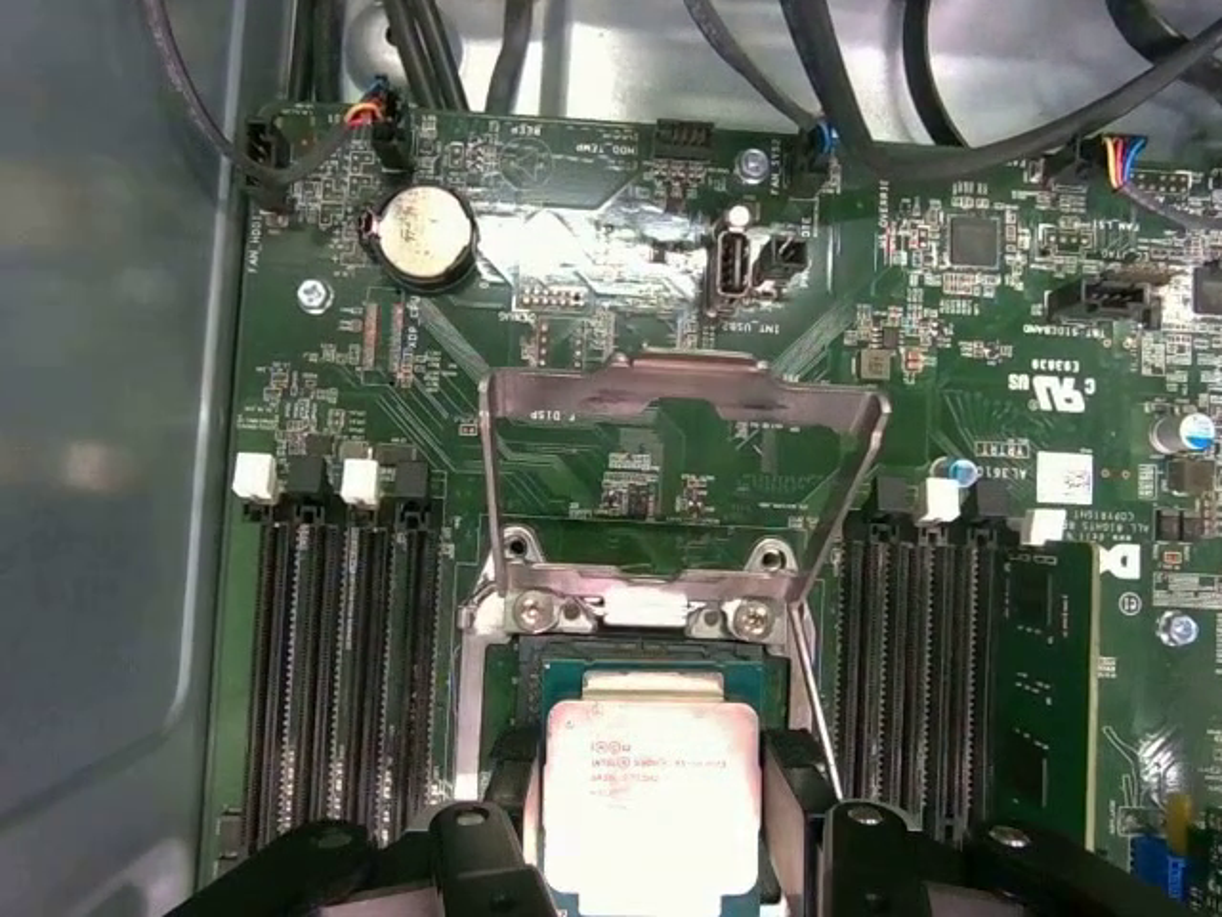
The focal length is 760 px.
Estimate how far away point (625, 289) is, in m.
0.169
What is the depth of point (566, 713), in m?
0.147
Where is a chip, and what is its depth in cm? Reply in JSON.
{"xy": [974, 234], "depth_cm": 17.2}
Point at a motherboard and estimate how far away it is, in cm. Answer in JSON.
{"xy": [1012, 602], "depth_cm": 15.8}
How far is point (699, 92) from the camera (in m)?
0.185
